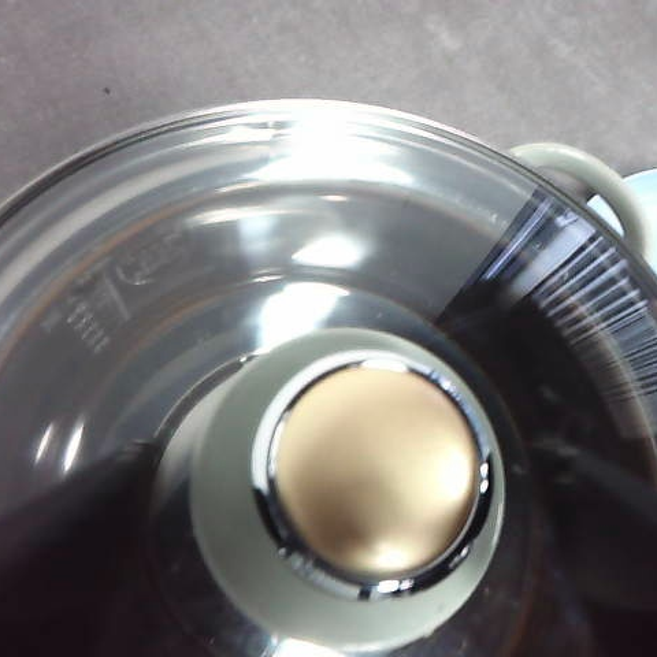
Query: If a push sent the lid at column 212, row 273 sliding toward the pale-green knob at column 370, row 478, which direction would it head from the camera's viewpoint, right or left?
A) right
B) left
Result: A
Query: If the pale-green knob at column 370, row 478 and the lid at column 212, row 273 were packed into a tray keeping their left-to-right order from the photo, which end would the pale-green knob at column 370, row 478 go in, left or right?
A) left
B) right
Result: B
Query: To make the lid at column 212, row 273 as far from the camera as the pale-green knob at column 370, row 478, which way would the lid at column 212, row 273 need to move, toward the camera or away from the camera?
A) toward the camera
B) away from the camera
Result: A
